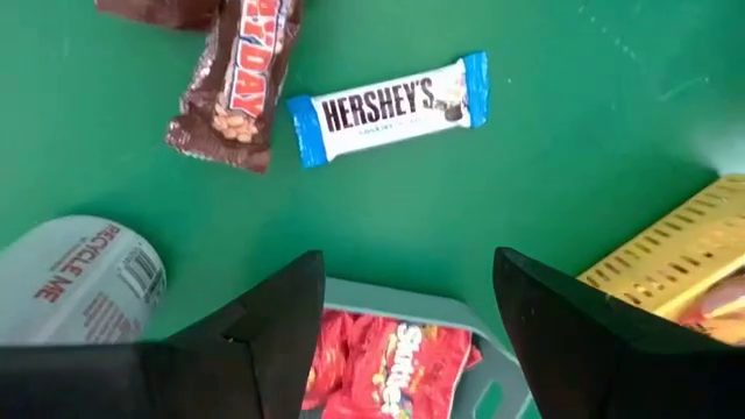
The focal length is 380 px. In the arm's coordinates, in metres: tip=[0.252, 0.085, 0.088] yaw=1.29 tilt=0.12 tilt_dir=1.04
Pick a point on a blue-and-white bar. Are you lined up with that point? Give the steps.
Blue-and-white bar: pixel (388, 107)
Going straight down, the gripper lands at: (371, 176)
Gap right in the image ≈ 0.006 m
Gap up in the image ≈ 0.036 m
Image right, in the arm's axes = (cos(yaw), sin(yaw)) = (cos(1.29), sin(1.29)) = (0.277, 0.961)
Image up, in the arm's axes = (-sin(yaw), cos(yaw)) = (-0.961, 0.277)
Move = gap right * image right + gap up * image up = 0.006 * (0.277, 0.961) + 0.036 * (-0.961, 0.277) = (-0.033, 0.016) m
Target = tip + move = (0.252, 0.085) + (-0.033, 0.016) = (0.219, 0.101) m
Distance to move = sqrt((-0.033)^2 + 0.016^2) = 0.037 m
Lined up (within 0.02 m)? 0.037 >= 0.02, so no
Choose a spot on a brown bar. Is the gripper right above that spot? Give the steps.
Brown bar: pixel (236, 86)
Going straight down, the gripper lands at: (371, 176)
Gap right in the image ≈ -0.056 m
Gap up in the image ≈ 0.047 m
Image right, in the arm's axes = (cos(yaw), sin(yaw)) = (cos(1.29), sin(1.29)) = (0.277, 0.961)
Image up, in the arm's axes = (-sin(yaw), cos(yaw)) = (-0.961, 0.277)
Move = gap right * image right + gap up * image up = -0.056 * (0.277, 0.961) + 0.047 * (-0.961, 0.277) = (-0.061, -0.041) m
Target = tip + move = (0.252, 0.085) + (-0.061, -0.041) = (0.191, 0.044) m
Distance to move = sqrt((-0.061)^2 + (-0.041)^2) = 0.073 m
Lined up (within 0.02 m)? 0.073 >= 0.02, so no
